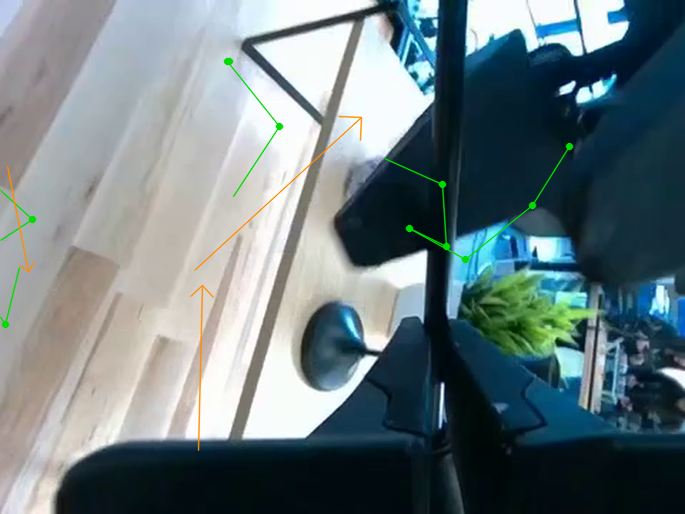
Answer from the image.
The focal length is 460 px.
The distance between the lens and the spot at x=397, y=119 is 16.8 inches.
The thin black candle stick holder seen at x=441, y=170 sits 3.5 inches from the camera.
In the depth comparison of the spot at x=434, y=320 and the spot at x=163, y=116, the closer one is the spot at x=434, y=320.
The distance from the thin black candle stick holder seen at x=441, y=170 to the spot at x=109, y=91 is 14.3 inches.
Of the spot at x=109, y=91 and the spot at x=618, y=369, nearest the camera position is the spot at x=109, y=91.
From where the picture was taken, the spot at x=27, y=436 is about 13.7 inches away.
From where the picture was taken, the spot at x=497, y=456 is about 2.4 inches away.
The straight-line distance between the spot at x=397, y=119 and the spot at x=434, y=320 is 14.1 inches.
